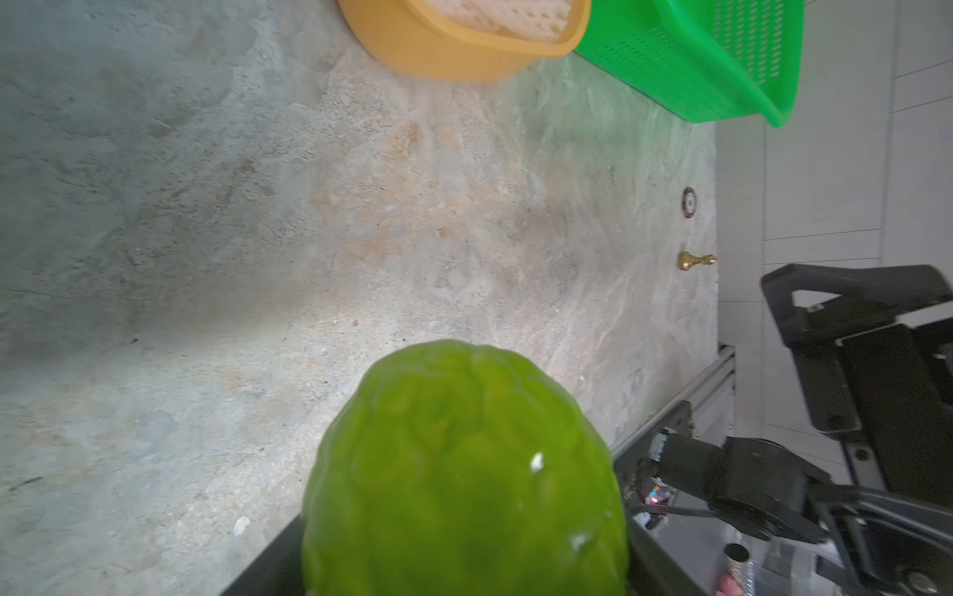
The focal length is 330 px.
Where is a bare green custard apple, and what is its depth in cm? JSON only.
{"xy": [458, 495], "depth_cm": 5.6}
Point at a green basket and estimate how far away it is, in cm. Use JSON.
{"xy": [710, 56], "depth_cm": 25.7}
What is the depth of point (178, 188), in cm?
15.1
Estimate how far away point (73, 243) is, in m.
0.133
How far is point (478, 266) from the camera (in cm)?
25.8
